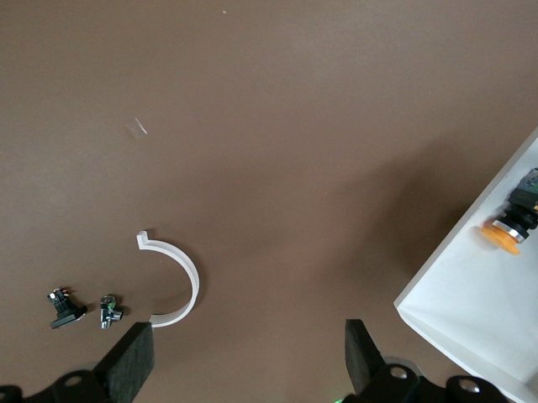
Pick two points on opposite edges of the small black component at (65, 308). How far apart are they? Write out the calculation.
Real size ≈ 6.4 cm
Edges: (58, 289), (71, 322)
Apparent size = √((71 - 58)² + (322 - 289)²) = 35 px
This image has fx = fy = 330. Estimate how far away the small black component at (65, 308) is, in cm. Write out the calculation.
Distance = focal length · real size / apparent size = 330 · 6.4 / 35 = 60.3 cm
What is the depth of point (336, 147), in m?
0.509
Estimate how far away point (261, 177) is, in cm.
52.1
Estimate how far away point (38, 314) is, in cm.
59.0
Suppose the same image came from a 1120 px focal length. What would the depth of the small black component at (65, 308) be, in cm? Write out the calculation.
Distance = focal length · real size / apparent size = 1120 · 6.4 / 35 = 204.8 cm
